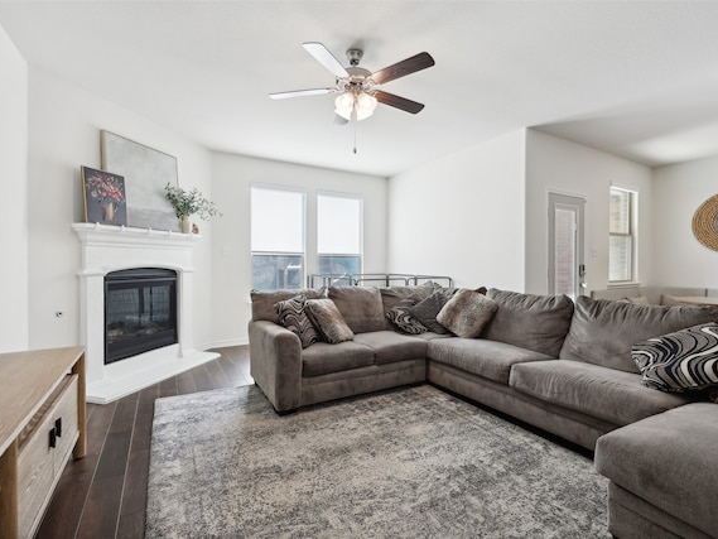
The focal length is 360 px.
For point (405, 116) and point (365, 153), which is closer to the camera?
point (405, 116)

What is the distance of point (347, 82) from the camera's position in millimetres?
2470

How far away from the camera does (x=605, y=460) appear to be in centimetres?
145

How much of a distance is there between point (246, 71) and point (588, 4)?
232cm

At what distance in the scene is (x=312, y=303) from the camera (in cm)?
313

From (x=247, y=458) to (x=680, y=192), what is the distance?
6.77 metres

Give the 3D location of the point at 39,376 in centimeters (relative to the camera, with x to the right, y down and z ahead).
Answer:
(-139, 47, 156)

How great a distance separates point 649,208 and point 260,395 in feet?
20.6

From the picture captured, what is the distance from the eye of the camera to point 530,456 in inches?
81.5

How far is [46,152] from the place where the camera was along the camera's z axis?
114 inches

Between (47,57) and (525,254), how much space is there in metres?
4.63

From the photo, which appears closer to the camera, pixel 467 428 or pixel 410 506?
pixel 410 506

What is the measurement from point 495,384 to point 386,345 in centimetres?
89

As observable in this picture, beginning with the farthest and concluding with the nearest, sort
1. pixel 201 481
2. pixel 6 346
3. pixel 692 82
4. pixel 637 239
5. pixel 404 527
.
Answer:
pixel 637 239 → pixel 692 82 → pixel 6 346 → pixel 201 481 → pixel 404 527

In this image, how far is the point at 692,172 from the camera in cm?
532

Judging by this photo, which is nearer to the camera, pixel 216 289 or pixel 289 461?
pixel 289 461

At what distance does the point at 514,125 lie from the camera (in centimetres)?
397

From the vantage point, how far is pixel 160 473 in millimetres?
1888

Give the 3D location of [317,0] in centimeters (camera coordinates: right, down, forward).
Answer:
(-24, -153, 206)

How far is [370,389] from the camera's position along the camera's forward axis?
2960mm

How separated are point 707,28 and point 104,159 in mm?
4720

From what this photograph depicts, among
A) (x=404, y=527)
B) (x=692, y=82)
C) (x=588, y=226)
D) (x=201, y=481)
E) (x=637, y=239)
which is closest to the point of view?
(x=404, y=527)

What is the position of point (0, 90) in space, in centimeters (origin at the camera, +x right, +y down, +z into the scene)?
(-230, -115, 229)
